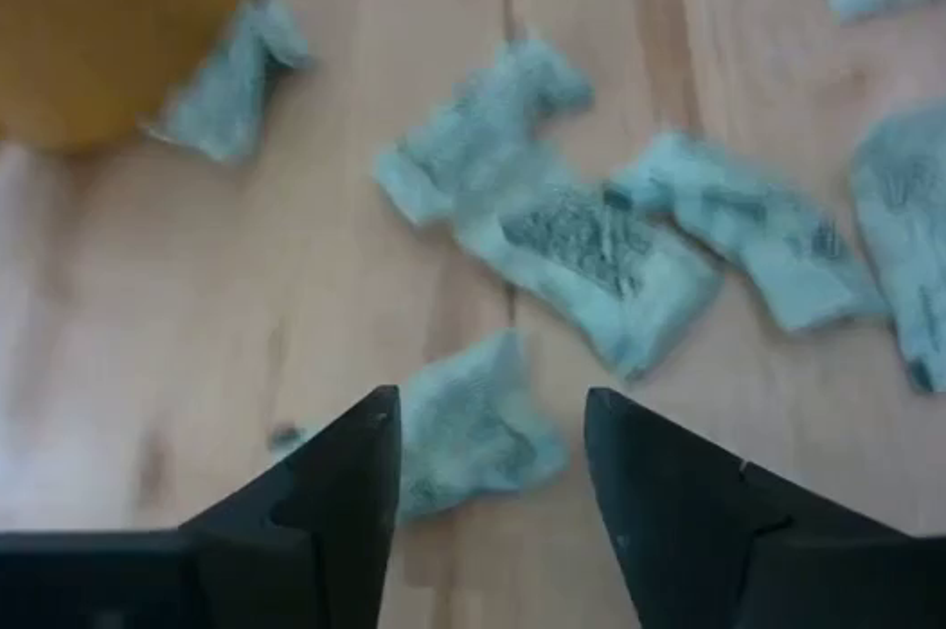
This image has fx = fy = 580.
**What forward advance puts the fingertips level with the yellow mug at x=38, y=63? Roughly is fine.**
5 cm

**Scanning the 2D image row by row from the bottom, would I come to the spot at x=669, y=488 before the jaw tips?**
Yes

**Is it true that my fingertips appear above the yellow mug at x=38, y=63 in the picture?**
No

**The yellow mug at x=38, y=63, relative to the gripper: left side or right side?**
Left

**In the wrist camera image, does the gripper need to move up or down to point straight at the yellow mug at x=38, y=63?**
Up

